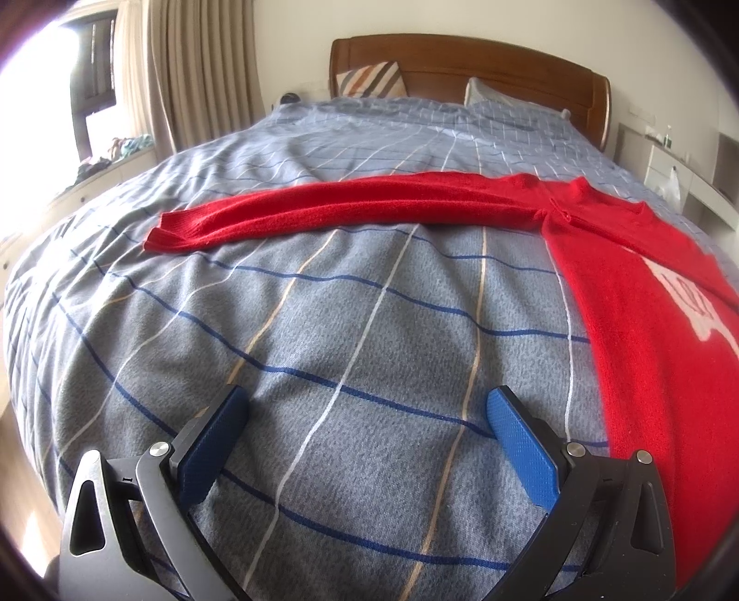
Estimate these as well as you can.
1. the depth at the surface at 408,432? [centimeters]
8.3 cm
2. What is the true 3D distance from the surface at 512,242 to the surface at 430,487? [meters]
0.160 m
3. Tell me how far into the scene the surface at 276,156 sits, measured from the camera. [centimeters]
34.8 cm
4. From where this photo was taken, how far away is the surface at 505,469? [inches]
2.8 in
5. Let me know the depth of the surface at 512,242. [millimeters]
170 mm
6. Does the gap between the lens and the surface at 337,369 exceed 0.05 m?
yep
